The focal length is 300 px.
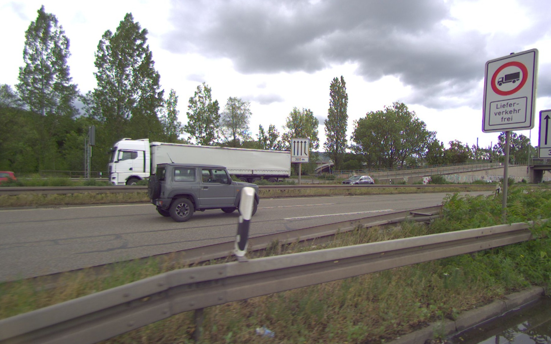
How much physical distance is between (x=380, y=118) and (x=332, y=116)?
10.1 m

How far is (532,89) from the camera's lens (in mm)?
4981

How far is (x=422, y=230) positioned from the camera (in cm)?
660

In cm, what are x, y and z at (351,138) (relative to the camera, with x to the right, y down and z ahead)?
(1743, -737, 6959)

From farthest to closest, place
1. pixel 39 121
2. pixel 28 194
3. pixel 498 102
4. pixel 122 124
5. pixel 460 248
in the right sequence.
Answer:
pixel 122 124 → pixel 39 121 → pixel 28 194 → pixel 498 102 → pixel 460 248

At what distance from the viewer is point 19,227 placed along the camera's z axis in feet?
25.3

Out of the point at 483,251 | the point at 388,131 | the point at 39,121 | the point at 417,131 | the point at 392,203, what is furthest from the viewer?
the point at 417,131

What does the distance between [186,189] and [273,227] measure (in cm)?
290

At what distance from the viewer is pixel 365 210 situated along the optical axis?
1217 centimetres

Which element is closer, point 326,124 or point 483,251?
point 483,251

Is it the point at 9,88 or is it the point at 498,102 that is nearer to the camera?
the point at 498,102

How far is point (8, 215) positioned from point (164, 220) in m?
5.29

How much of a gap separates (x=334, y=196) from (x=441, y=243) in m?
15.4

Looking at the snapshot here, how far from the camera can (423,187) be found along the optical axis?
95.8 ft

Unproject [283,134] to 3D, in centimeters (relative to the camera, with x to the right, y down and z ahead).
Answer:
(149, -659, 5509)

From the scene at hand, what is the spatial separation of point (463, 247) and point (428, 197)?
678 inches

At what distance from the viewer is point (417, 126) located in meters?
69.0

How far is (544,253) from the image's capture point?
440 centimetres

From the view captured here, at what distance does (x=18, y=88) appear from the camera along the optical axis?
31.8 meters

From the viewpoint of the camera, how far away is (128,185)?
320 inches

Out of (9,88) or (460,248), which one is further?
(9,88)

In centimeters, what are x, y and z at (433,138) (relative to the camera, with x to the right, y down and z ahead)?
(3596, -724, 6888)

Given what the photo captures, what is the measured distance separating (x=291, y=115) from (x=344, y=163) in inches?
776
